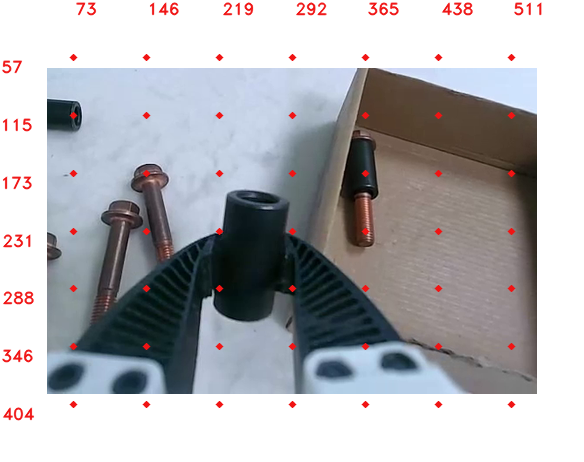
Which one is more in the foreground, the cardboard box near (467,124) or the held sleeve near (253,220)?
the held sleeve
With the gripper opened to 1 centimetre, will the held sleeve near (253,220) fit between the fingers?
no
